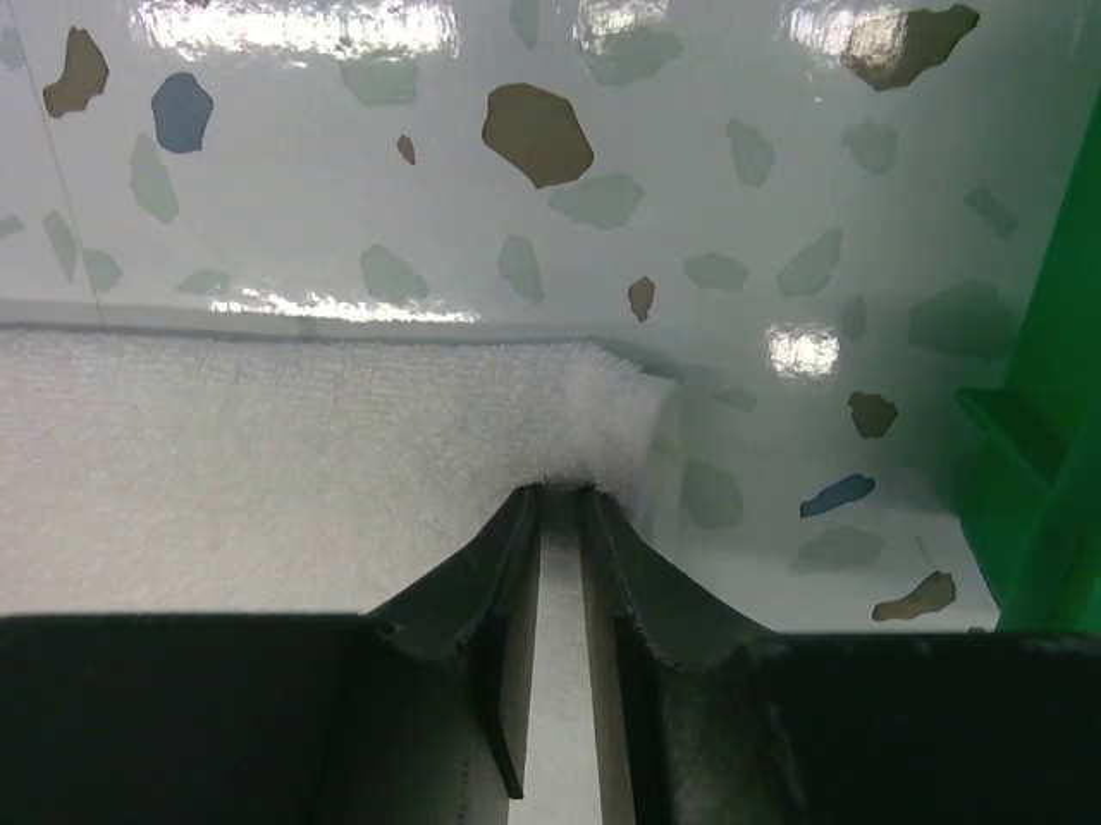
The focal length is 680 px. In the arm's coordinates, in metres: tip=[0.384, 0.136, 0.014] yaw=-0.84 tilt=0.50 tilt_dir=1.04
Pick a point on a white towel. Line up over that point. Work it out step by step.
White towel: pixel (184, 473)
Going straight down, the gripper lands at: (561, 494)
Gap right in the image ≈ -0.093 m
Gap up in the image ≈ 0.000 m
Image right, in the arm's axes = (cos(yaw), sin(yaw)) = (cos(-0.84), sin(-0.84)) = (0.667, -0.745)
Image up, in the arm's axes = (-sin(yaw), cos(yaw)) = (0.745, 0.667)
Move = gap right × image right + gap up × image up = -0.093 × (0.667, -0.745) + 0.000 × (0.745, 0.667) = (-0.062, 0.069) m
New position = tip + move = (0.384, 0.136) + (-0.062, 0.069) = (0.322, 0.205) m
Length of the move = √((-0.062)² + 0.069²) = 0.093 m
Lined up to begin with (within 0.02 m)? 0.093 ≥ 0.02, so no
